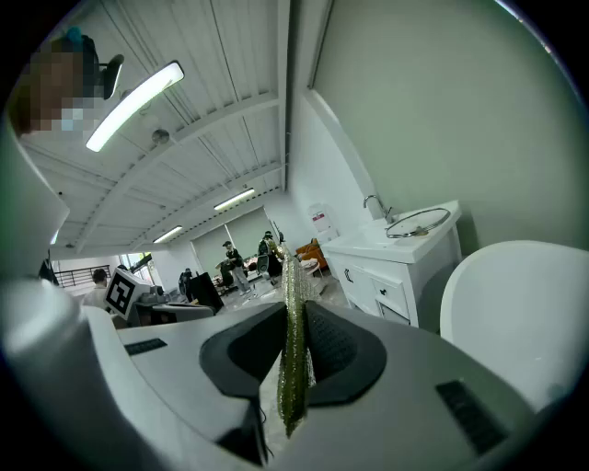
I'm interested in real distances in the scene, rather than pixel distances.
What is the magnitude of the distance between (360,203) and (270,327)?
1.454 meters

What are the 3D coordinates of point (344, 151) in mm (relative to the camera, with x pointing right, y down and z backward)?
(485, -827, -1234)

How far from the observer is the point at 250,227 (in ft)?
14.400

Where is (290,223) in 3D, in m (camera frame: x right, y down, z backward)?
(-0.193, -0.347, -4.524)

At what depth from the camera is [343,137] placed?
1.241m

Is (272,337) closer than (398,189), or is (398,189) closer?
(272,337)

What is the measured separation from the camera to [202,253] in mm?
4131

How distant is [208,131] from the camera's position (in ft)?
4.717

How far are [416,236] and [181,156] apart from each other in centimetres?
306.9

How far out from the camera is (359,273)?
2.860 feet

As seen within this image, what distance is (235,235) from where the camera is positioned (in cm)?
431.9

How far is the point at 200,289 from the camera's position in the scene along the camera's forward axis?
2.998 meters

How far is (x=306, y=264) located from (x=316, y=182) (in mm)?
1365

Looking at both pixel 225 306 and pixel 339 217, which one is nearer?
pixel 339 217

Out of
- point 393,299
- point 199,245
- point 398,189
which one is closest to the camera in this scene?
point 393,299

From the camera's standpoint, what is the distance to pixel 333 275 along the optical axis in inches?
96.45

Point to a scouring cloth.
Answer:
(294, 350)

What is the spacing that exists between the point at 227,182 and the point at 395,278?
388.5cm
